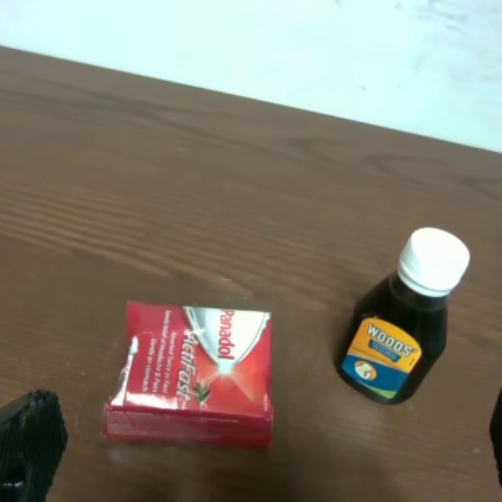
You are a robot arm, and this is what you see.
gripper has to go left to reach the red box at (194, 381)? (yes/no) yes
gripper has to go left to reach the white cap? (yes/no) no
gripper has to go left to reach the small dark brown bottle? (yes/no) no
How far ahead of the fingertips is the red box, measured along the gripper's pointing direction (cm)? 11.0 centimetres
How far is the white cap from me, looking through this camera (cm)? 21.5 centimetres
How far ahead of the fingertips, along the gripper's axis, is the small dark brown bottle (cm)? 12.7 centimetres
